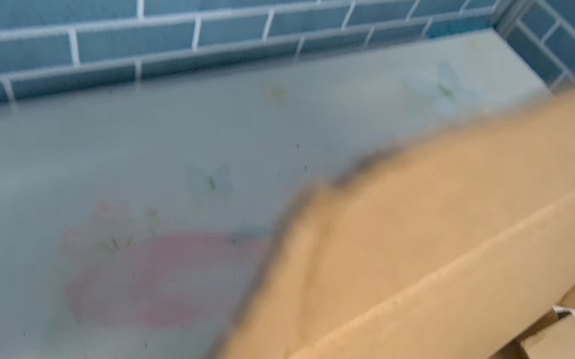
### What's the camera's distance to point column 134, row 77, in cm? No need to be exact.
~45 cm.

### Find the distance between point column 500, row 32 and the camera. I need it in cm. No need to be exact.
~80 cm.

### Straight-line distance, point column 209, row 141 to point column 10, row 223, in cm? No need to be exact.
~19 cm.

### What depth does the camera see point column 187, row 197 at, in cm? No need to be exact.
~36 cm.

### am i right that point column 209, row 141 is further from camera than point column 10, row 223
Yes.

